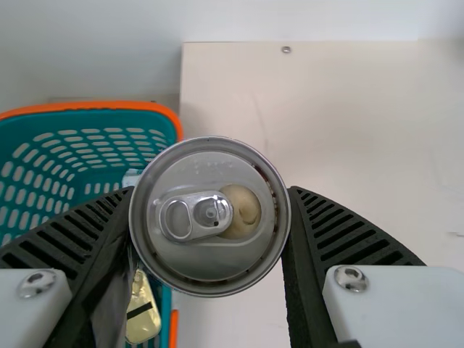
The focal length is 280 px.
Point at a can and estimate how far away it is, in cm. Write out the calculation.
Location: (210, 217)
Endpoints: (209, 137), (209, 296)
Size in pixels = 296 - 137 = 159 px
Physical size ~ 5.8 cm
Distance from the camera = focal length * physical size / size in pixels = 280 * 5.8 / 159 = 10.2 cm
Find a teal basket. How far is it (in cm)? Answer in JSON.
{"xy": [65, 157], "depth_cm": 46.7}
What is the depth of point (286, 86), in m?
0.437
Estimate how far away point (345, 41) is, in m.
0.466
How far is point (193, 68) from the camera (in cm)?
44.9
